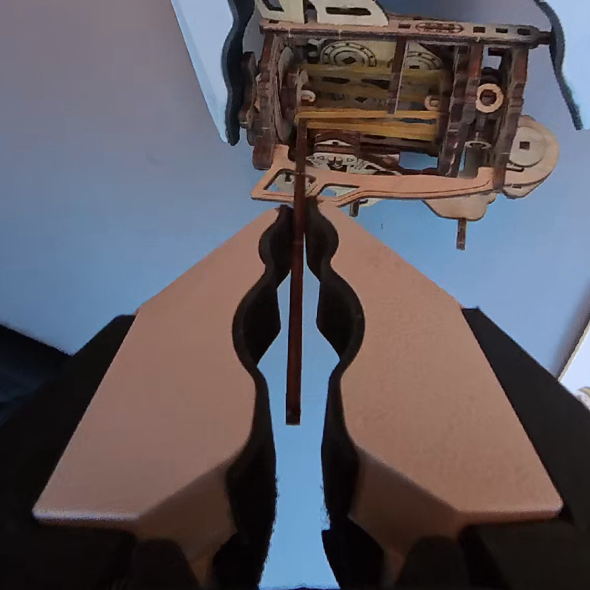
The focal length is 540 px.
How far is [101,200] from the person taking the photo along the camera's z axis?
24.6 cm

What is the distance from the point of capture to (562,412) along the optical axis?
7.8 centimetres

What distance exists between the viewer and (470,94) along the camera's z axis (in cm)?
15.6

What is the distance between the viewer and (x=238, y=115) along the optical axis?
0.179 metres

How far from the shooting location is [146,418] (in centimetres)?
7.8

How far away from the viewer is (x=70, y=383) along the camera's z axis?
84 mm

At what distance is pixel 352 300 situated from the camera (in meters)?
0.098

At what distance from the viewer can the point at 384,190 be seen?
167mm
